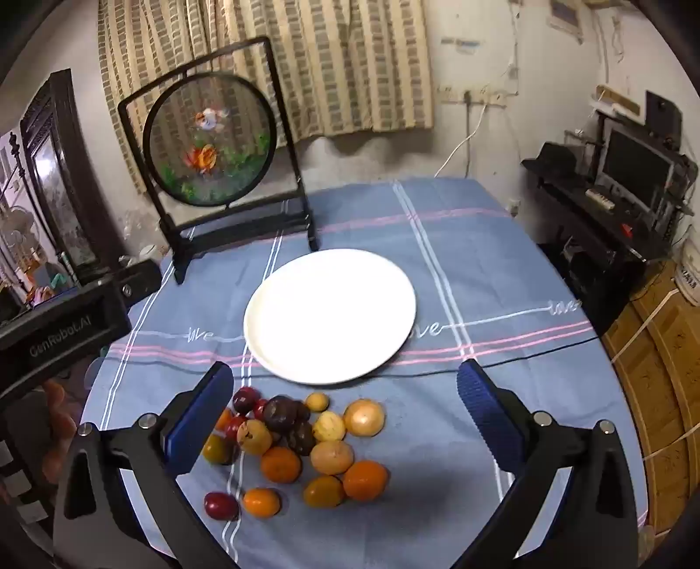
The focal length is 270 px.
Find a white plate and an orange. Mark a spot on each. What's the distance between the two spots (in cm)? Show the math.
White plate: at (334, 313), depth ≈ 41.3 cm
Orange: at (365, 479), depth ≈ 20.8 cm
Difference across the image ≈ 14.7 cm
Depth difference = 41.3 - 20.8 = 20.5 cm
Distance = sqrt(difference across the image^2 + depth difference^2) = sqrt(14.7^2 + 20.5^2) = 25.2 cm
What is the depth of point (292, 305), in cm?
43.5
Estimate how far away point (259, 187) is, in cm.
115.7
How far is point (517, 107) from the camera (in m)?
0.860
